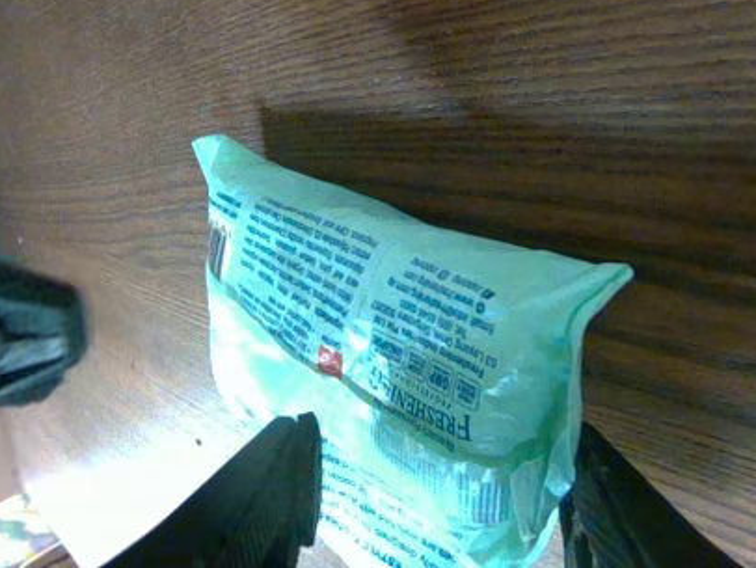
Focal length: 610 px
- the pale blue-green packet from fingertips, gripper axes: Left by 4 mm, up by 19 mm, forward by 7 mm
